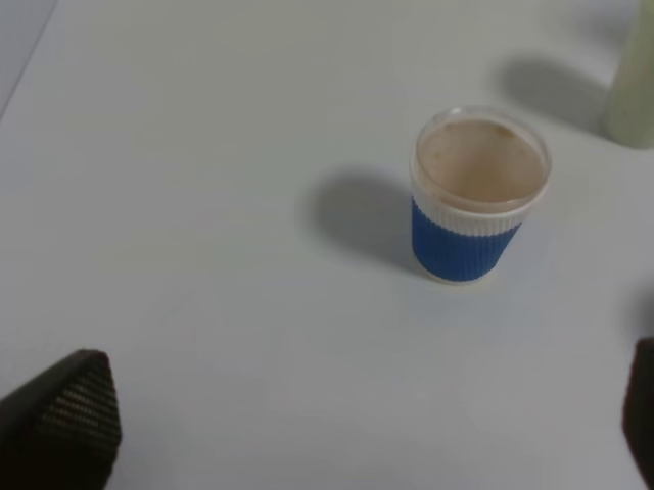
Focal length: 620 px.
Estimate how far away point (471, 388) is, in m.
0.36
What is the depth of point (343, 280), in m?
0.41
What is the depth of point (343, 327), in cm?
38.4
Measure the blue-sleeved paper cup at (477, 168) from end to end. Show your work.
Actual size ≈ 10.8 cm
Endpoints: (418, 259), (512, 117)
Apparent size = √((512 - 418)² + (259 - 117)²) = 170 px
